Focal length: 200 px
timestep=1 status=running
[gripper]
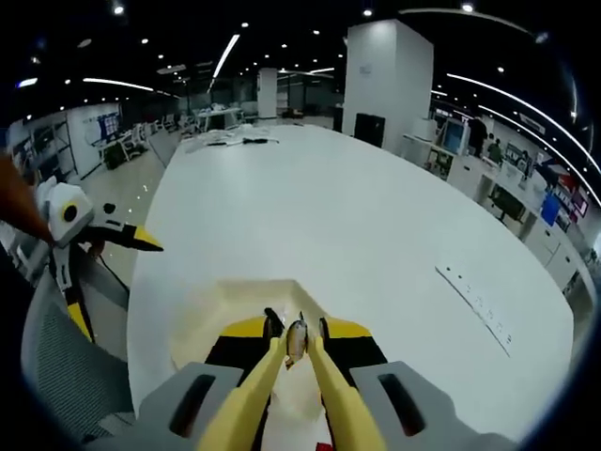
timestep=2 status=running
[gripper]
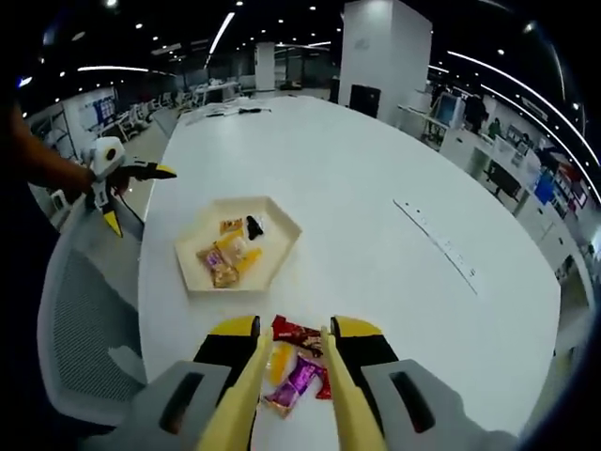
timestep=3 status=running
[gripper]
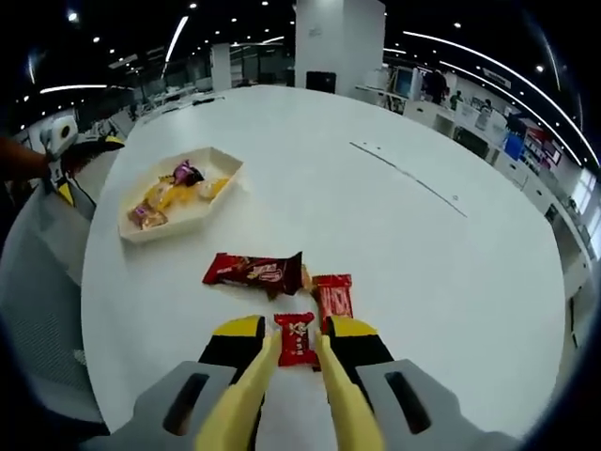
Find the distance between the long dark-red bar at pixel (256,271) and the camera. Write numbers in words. sixteen centimetres
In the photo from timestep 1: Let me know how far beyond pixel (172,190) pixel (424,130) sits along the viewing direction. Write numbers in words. one hundred twenty-eight centimetres
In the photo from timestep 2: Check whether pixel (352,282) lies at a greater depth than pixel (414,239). no
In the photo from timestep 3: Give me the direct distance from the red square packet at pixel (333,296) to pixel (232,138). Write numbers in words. forty-three centimetres
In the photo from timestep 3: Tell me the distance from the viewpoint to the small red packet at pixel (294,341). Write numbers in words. thirteen centimetres
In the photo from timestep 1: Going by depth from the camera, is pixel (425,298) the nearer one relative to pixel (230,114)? yes
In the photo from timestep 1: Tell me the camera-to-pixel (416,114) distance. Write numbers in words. two hundred nineteen centimetres
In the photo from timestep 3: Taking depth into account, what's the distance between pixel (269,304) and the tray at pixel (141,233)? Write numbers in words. seventeen centimetres
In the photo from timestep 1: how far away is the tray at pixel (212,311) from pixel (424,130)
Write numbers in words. two hundred sixty-eight centimetres
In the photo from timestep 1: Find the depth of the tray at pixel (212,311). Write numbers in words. twenty-five centimetres
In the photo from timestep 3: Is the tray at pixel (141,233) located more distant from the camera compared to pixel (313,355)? yes
